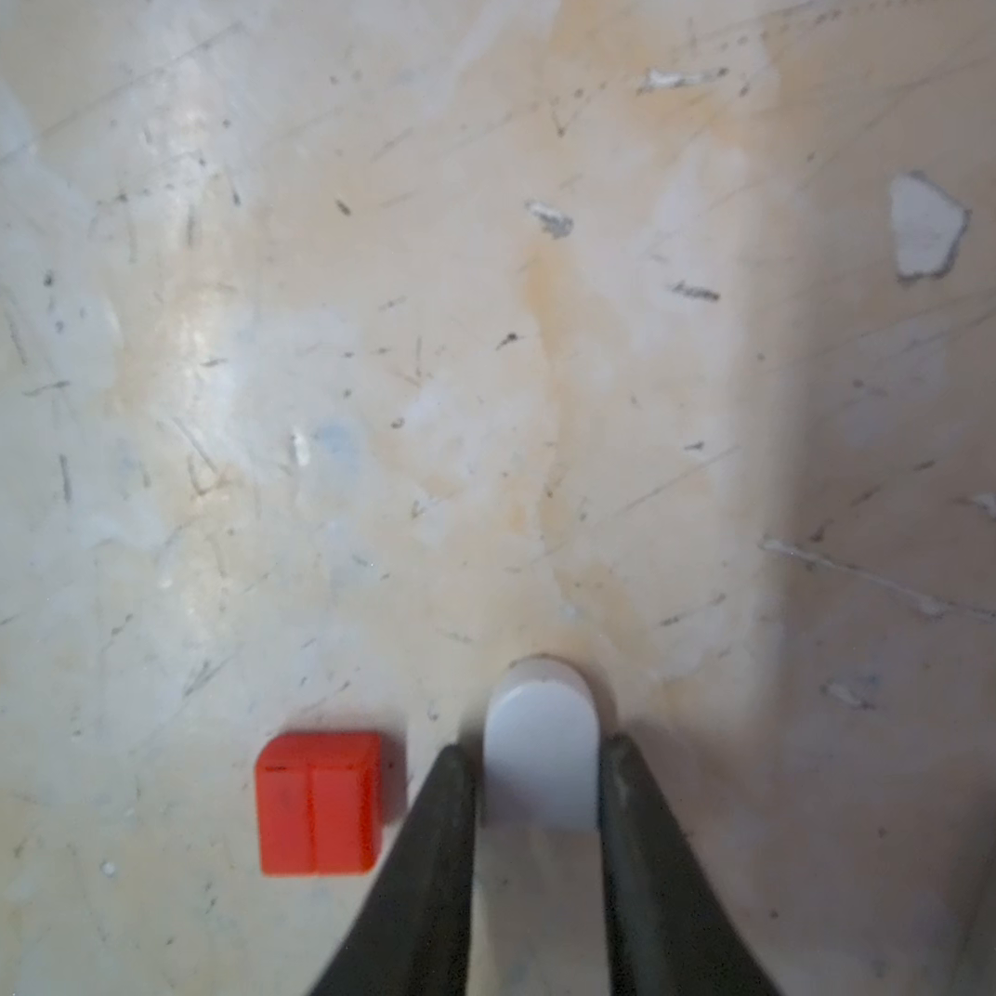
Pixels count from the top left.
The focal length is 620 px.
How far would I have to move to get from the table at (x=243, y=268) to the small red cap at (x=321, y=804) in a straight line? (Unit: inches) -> 2.8
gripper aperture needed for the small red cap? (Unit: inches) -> 0.7
